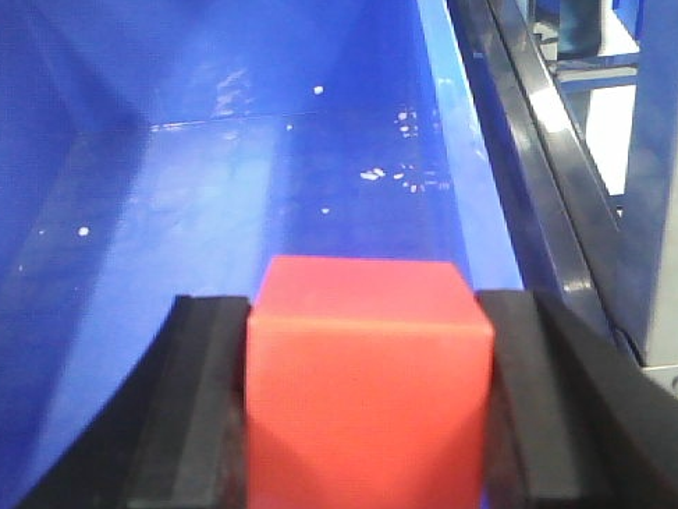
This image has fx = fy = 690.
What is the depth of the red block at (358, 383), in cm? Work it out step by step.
Physical span ≈ 3.4 cm
Opposite edges: (247, 383), (489, 383)
Apparent span = 489 − 247 = 242 px
Depth = focal length × physical span / apparent span = 690 × 3.4 / 242 = 9.7 cm
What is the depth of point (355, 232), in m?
0.507
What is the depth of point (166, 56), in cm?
59.3
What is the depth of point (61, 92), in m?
0.606
